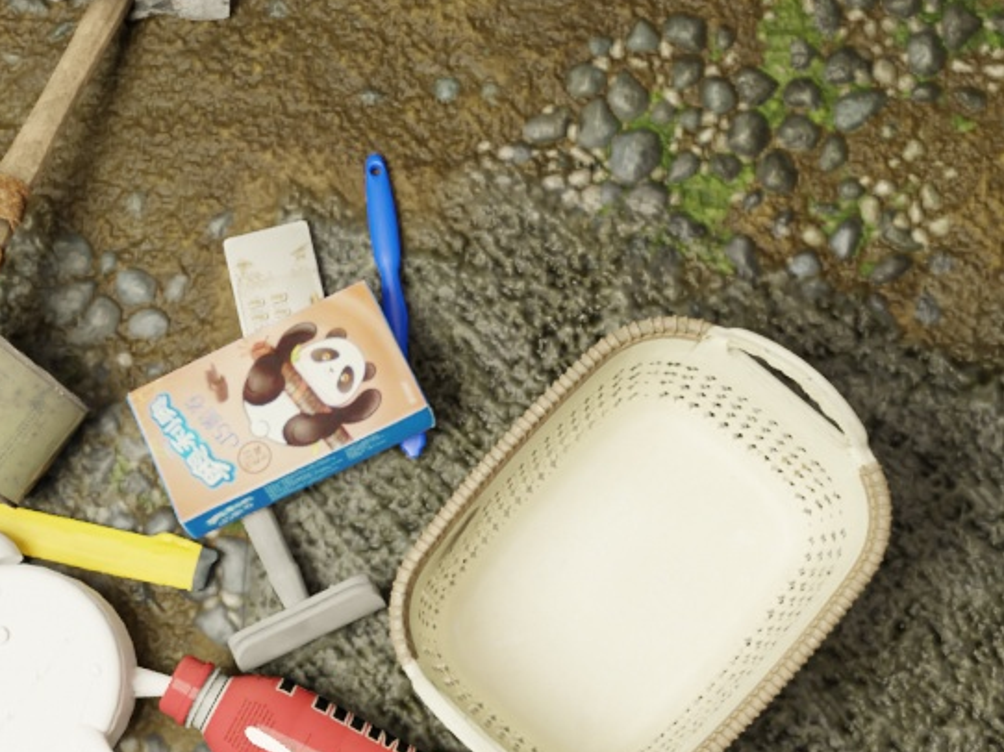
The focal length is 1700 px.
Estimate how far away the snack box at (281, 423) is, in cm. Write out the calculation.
Endpoints: (156, 470), (403, 353)
Physical size ≈ 15.3 cm
Size in the image = √((403 − 156)² + (470 − 353)²) = 273 px
Distance from the camera = focal length × physical size ÷ size in the image = 1700 × 15.3 ÷ 273 = 95.3 cm
